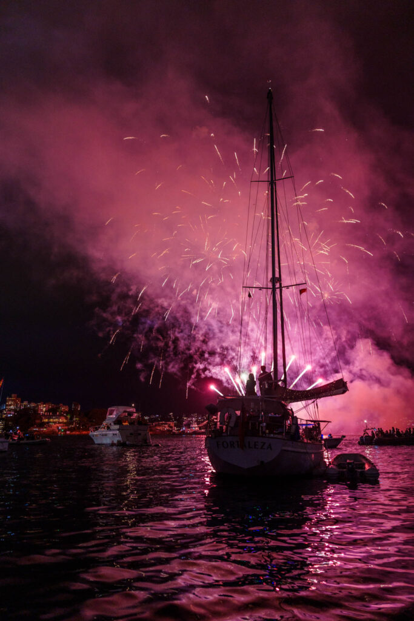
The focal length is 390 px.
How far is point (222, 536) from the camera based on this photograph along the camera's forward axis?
398 inches

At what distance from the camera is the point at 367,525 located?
1168 centimetres

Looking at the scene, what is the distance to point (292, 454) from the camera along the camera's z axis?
21.7m

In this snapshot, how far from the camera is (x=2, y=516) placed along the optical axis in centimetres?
1272

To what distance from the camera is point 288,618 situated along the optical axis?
17.8 ft

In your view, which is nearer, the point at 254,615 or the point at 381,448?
the point at 254,615

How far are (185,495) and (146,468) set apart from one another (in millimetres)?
15560

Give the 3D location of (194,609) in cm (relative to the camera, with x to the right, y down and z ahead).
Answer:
(-19, 439, 568)

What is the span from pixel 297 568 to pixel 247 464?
13.6 meters

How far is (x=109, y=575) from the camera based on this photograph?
710cm

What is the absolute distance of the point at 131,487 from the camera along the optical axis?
2006cm

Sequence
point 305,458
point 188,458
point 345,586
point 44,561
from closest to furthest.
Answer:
point 345,586 → point 44,561 → point 305,458 → point 188,458

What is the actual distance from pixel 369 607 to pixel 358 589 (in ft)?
2.52

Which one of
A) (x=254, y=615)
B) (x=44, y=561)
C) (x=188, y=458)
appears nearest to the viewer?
(x=254, y=615)

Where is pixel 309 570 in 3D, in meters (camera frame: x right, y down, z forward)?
(1.97, 5.00, 7.44)

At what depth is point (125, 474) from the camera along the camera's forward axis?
26750 millimetres

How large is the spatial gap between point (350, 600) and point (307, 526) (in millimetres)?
5641

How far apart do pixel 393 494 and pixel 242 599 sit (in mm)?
15424

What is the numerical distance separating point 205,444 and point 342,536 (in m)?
13.9

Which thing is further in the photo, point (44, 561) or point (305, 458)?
point (305, 458)

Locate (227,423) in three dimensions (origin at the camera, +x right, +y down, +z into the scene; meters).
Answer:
(1.17, 6.64, 22.73)

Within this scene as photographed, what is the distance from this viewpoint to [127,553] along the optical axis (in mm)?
8508

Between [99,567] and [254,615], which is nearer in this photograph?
[254,615]
